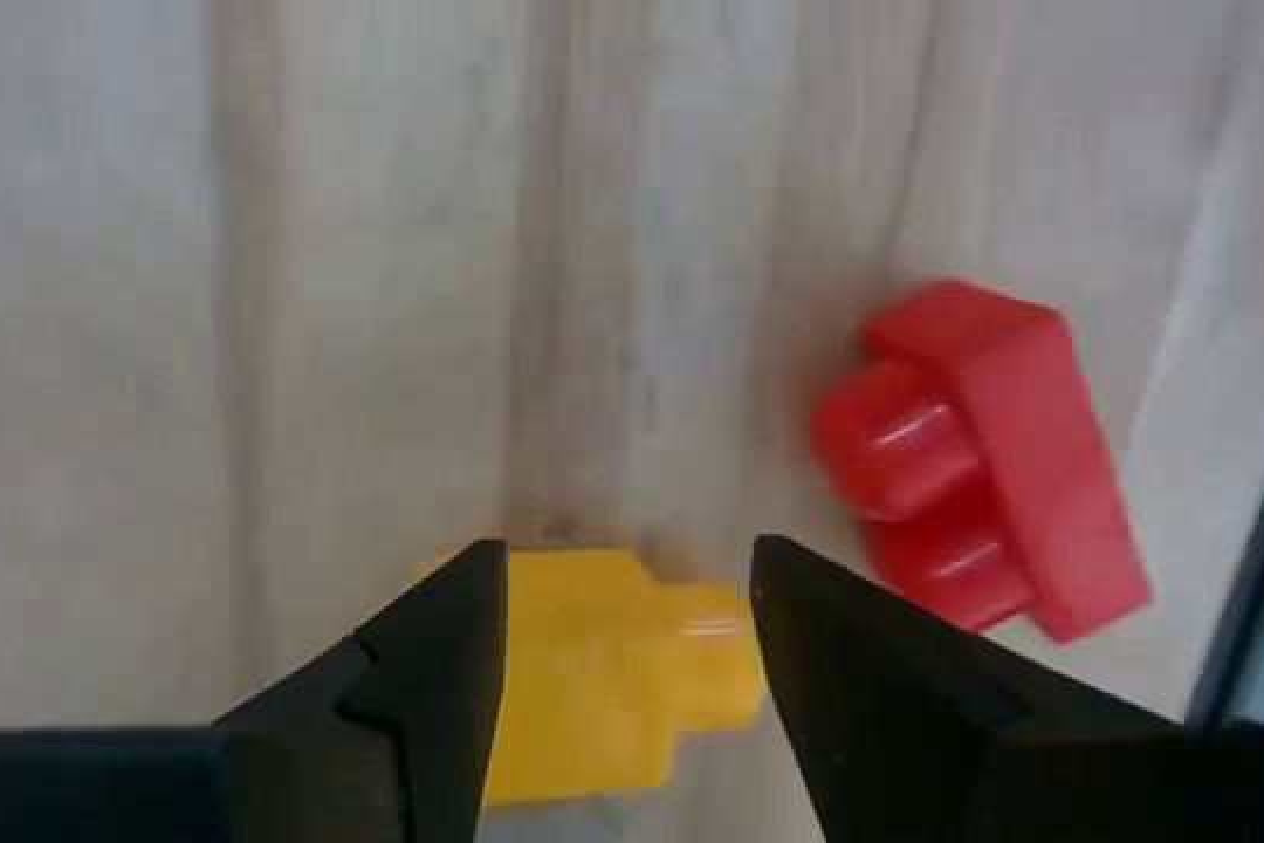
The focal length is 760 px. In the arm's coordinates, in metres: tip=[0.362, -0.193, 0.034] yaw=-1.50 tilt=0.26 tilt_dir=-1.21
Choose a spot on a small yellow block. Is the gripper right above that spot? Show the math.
Small yellow block: pixel (607, 680)
Where the gripper would land: (562, 482)
Gap right in the picture ~ -0.001 m
Gap up in the picture ~ -0.023 m
Picture right, in the arm's axes = (cos(yaw), sin(yaw)) = (cos(-1.50), sin(-1.50)) = (0.071, -0.997)
Picture up, in the arm's axes = (-sin(yaw), cos(yaw)) = (0.997, 0.071)
Move = gap right * picture right + gap up * picture up = -0.001 * (0.071, -0.997) + (-0.023) * (0.997, 0.071) = (-0.023, -0.001) m
New position = tip + move = (0.362, -0.193) + (-0.023, -0.001) = (0.339, -0.194) m
Length of the move = sqrt((-0.023)**2 + (-0.001)**2) = 0.023 m
Lined up (within 0.02 m)? 0.023 >= 0.02, so no
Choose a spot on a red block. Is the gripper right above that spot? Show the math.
Red block: pixel (981, 469)
Where the gripper would land: (562, 482)
Gap right in the picture ~ 0.064 m
Gap up in the picture ~ 0.008 m
Picture right, in the arm's axes = (cos(yaw), sin(yaw)) = (cos(-1.50), sin(-1.50)) = (0.071, -0.997)
Picture up, in the arm's axes = (-sin(yaw), cos(yaw)) = (0.997, 0.071)
Move = gap right * picture right + gap up * picture up = 0.064 * (0.071, -0.997) + 0.008 * (0.997, 0.071) = (0.013, -0.063) m
New position = tip + move = (0.362, -0.193) + (0.013, -0.063) = (0.375, -0.256) m
Length of the move = sqrt(0.013**2 + (-0.063)**2) = 0.064 m
Lined up (within 0.02 m)? 0.064 >= 0.02, so no
